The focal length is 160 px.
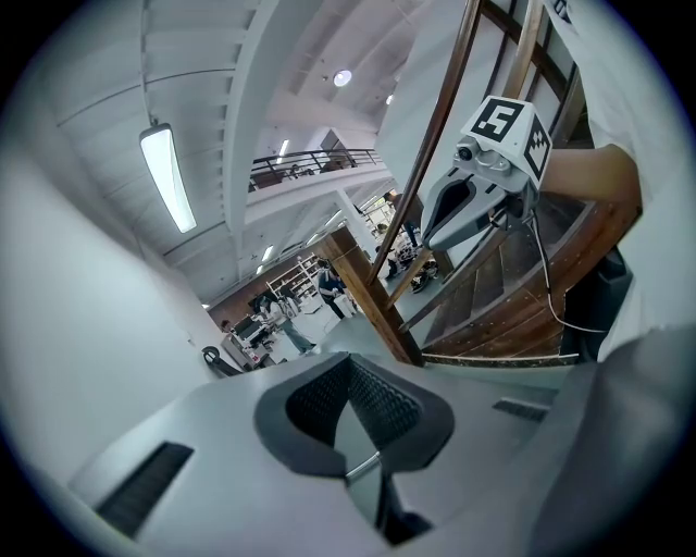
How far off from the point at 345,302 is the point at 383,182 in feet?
14.75

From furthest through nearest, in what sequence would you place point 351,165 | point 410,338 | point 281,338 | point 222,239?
point 281,338 > point 351,165 > point 222,239 > point 410,338

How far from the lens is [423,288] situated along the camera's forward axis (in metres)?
2.36

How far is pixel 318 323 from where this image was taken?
440.4 cm

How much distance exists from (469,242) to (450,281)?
1460 mm

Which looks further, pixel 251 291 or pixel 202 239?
pixel 251 291

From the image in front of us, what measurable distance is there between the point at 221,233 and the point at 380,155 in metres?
2.57

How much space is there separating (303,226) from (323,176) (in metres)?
2.01

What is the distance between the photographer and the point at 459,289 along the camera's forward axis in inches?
53.29

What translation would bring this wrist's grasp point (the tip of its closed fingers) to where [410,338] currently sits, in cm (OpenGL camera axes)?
(47.4, -44.2, -106.5)

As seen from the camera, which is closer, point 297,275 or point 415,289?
point 415,289

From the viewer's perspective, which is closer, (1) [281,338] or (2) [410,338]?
(2) [410,338]

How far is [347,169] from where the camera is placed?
3863mm

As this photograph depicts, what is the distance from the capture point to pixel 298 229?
4971mm

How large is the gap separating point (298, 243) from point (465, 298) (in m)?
5.27

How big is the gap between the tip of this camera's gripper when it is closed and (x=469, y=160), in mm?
240

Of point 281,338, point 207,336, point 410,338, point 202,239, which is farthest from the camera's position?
point 281,338

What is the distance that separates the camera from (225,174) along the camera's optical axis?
1.33 metres

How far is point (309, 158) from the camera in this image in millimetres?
3591

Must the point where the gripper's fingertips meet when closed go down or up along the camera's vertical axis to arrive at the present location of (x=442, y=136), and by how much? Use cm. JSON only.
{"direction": "up", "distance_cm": 146.8}

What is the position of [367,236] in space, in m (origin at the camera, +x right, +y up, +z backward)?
(0.454, 0.913, -3.852)

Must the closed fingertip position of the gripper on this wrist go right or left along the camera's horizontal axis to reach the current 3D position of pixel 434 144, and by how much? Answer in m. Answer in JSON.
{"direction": "right", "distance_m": 0.293}

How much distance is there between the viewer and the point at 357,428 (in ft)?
3.30

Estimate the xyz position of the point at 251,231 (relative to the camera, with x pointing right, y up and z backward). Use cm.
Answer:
(-216.4, 98.2, -333.2)

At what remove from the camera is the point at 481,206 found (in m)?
0.14

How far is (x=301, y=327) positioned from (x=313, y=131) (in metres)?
6.25

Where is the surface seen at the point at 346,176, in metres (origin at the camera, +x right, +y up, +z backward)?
(-0.042, 2.499, -3.826)
